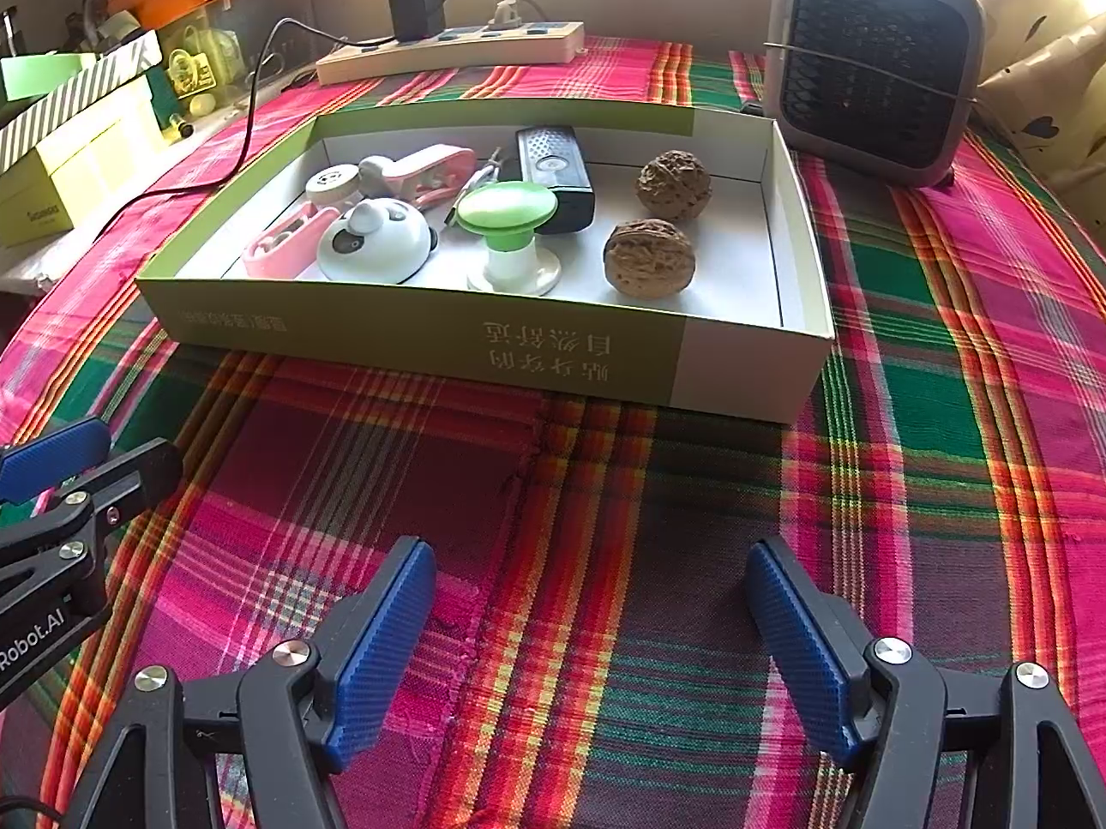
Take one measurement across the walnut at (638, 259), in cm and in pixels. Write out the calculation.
True size ≈ 3.0 cm
Opposite edges: (604, 259), (695, 259)
Size in pixels = 695 − 604 = 91 px
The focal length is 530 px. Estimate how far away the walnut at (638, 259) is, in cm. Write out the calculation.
Distance from the camera = focal length × true size ÷ size in pixels = 530 × 3.0 ÷ 91 = 17.5 cm
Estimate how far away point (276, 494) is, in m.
0.133
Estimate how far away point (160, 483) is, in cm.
12.3
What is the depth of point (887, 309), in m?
0.177
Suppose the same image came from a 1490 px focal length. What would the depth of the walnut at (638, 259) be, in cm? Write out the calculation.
Distance from the camera = focal length × true size ÷ size in pixels = 1490 × 3.0 ÷ 91 = 49.1 cm
